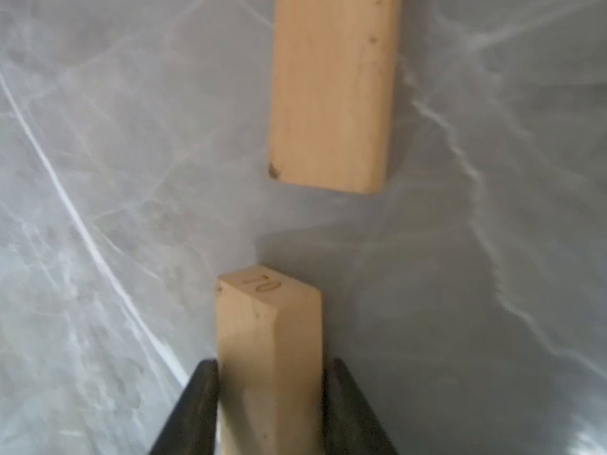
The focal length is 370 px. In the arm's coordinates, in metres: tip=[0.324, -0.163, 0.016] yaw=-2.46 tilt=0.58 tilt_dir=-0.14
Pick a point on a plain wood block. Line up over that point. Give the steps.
Plain wood block: pixel (266, 323)
Going straight down, the gripper lands at: (269, 384)
Offset right in the picture ≈ 0.004 m
Offset up in the picture ≈ 0.021 m
Picture right, in the arm's axes = (cos(yaw), sin(yaw)) = (cos(-2.46), sin(-2.46)) = (-0.777, -0.630)
Picture up, in the arm's axes = (-sin(yaw), cos(yaw)) = (0.630, -0.777)
Move = offset right × picture right + offset up × picture up = 0.004 × (-0.777, -0.630) + 0.021 × (0.630, -0.777) = (0.010, -0.019) m
New position = tip + move = (0.324, -0.163) + (0.010, -0.019) = (0.334, -0.182) m
Distance to move = √(0.010² + (-0.019)²) = 0.021 m
Lined up to begin with (within 0.02 m)? 0.021 ≥ 0.02, so no
